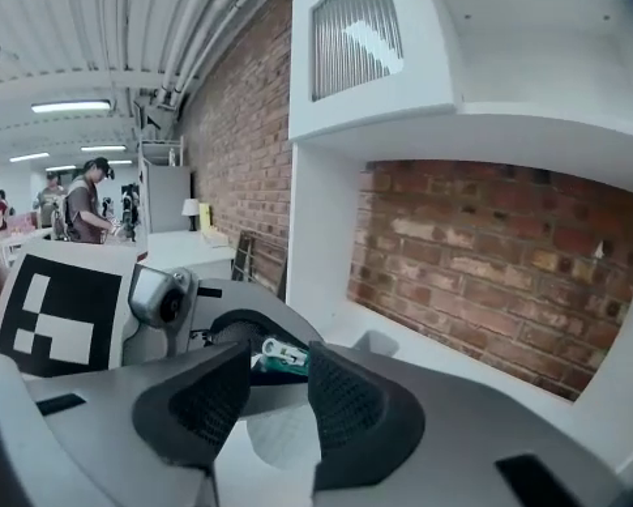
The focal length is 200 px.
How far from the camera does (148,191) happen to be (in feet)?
5.493

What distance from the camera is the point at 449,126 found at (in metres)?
0.219

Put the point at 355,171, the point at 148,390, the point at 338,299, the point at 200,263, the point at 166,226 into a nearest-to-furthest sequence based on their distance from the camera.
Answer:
the point at 148,390 → the point at 355,171 → the point at 338,299 → the point at 200,263 → the point at 166,226

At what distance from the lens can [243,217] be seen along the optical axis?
126.0cm

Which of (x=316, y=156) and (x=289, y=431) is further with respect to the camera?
(x=316, y=156)

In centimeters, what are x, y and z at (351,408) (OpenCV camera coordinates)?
(1.6, 6.2, 6.9)

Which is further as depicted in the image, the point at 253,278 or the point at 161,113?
the point at 161,113

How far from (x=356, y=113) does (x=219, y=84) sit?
1935 mm

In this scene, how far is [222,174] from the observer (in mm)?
1429

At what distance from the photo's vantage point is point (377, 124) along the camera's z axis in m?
0.259

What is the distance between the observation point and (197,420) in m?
0.052

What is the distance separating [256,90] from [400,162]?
3.346 feet

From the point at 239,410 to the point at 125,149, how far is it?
4.893 meters

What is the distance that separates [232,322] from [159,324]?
0.162 feet

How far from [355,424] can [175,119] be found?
4146mm

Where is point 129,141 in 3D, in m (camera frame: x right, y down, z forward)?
(-3.576, -2.252, 2.513)

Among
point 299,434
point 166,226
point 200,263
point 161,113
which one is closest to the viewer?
point 299,434

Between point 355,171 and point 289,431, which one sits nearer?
point 289,431

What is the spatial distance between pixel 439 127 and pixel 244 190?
1.182 meters

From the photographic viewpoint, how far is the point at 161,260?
1.064m

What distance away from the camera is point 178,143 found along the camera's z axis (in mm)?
2230

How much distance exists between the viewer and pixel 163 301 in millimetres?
78

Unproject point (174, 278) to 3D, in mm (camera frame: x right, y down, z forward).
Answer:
(-73, 14, 85)
